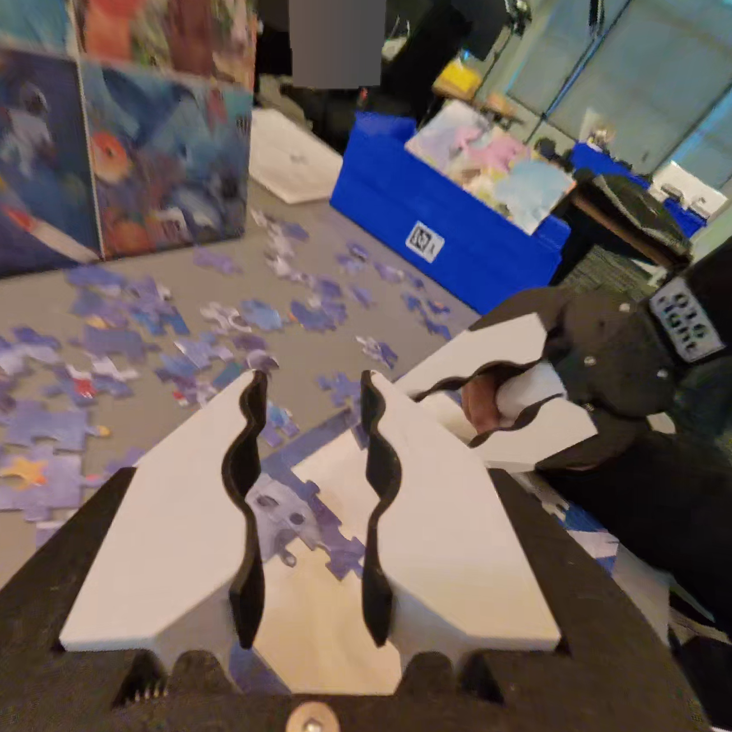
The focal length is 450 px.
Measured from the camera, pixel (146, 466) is 0.088 m away.
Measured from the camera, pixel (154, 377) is 0.253 m away.
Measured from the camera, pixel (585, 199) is 1.618 m away.
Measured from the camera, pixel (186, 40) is 0.318 m away.
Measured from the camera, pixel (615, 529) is 0.363 m away.
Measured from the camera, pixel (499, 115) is 4.522 m away.
